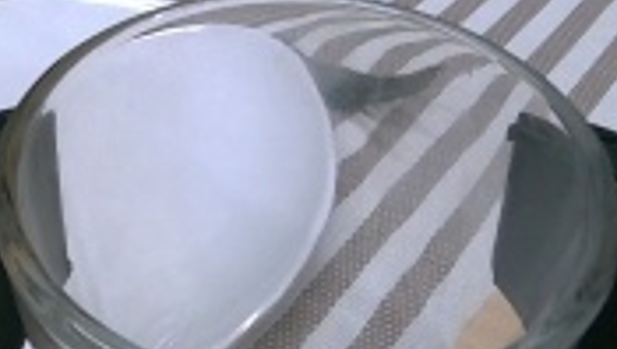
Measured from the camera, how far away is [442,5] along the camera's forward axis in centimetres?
36.2

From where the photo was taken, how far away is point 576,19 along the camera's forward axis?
1.169 feet

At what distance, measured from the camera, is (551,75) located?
1.066ft

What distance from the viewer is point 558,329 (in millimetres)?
70

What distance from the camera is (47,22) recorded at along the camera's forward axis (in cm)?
31.3
